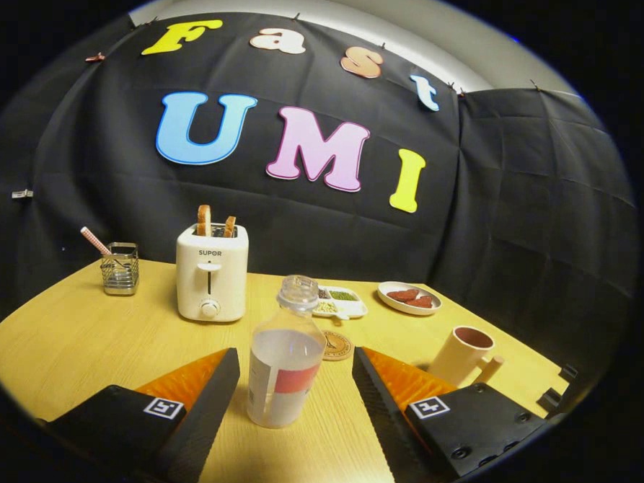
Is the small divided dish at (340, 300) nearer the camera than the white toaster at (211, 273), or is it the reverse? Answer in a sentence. Between the small divided dish at (340, 300) and the white toaster at (211, 273), the lens is nearest to the white toaster.
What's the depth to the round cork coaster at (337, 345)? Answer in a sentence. In this image, the depth of the round cork coaster at (337, 345) is roughly 0.346 meters.
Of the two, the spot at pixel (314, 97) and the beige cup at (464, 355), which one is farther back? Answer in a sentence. In terms of distance to the camera, between the spot at pixel (314, 97) and the beige cup at (464, 355) the larger belongs to the spot at pixel (314, 97).
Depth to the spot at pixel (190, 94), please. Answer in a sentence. Looking through the camera, the spot at pixel (190, 94) is about 0.534 meters away.
